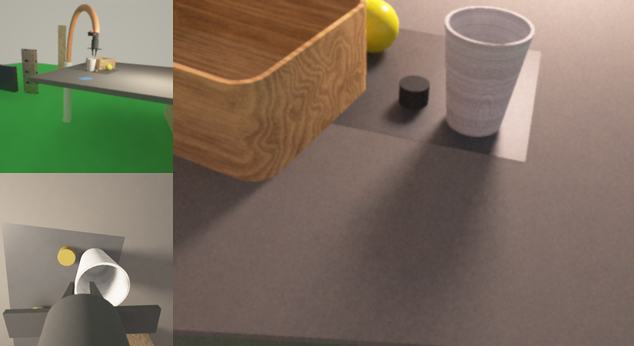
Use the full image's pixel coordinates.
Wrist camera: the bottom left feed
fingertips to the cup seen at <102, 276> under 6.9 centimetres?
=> nope
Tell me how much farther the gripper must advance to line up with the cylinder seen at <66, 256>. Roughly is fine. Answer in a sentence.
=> Looking down the gripper's axis, the fingertips are behind the cylinder seen at <66, 256> by 4 inches.
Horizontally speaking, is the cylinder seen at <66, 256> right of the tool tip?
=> nope
